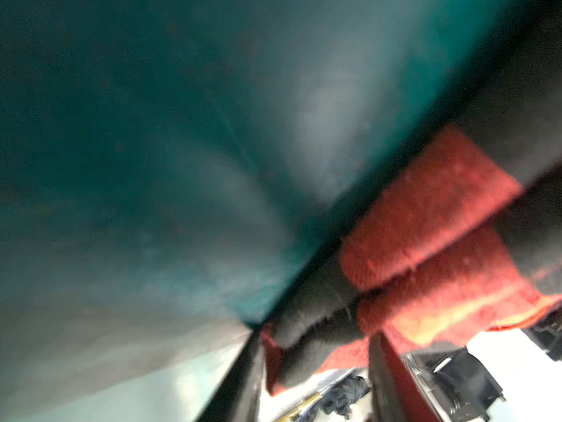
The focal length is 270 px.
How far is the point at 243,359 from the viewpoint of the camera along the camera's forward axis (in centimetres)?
8.2

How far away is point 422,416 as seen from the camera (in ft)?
0.194

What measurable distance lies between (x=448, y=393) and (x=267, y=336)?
47.5 centimetres

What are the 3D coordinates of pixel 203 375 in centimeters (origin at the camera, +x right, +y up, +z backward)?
(-2.9, -6.0, -11.4)

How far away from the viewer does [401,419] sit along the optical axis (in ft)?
0.199

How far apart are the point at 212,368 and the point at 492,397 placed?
504mm

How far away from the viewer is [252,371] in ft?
0.264

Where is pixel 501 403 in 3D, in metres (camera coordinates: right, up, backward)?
(0.342, -0.278, -0.388)

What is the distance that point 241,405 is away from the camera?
7.1 centimetres

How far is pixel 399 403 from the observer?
0.207 feet

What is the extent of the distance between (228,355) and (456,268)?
8.7 centimetres

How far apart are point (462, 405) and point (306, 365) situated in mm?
469

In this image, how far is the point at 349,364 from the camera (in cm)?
12.1

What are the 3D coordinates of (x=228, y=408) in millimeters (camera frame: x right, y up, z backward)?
(-11, -43, -67)

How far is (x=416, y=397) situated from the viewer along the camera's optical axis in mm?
64

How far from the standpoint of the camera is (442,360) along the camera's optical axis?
0.436 metres
